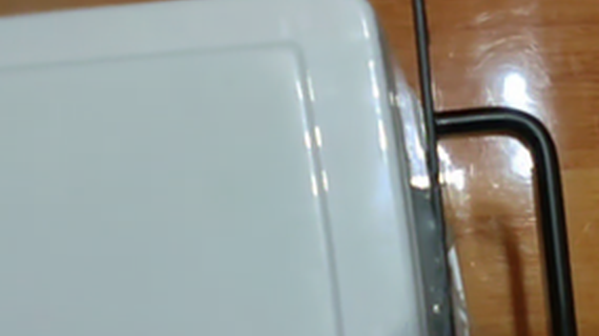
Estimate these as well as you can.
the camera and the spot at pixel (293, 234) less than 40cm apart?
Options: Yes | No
Yes

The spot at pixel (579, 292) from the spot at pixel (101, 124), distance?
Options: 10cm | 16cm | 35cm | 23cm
23cm

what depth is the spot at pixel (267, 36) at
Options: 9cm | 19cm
19cm

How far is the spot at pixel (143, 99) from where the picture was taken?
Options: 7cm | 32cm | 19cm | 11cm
19cm

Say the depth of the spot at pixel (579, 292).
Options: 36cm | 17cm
36cm

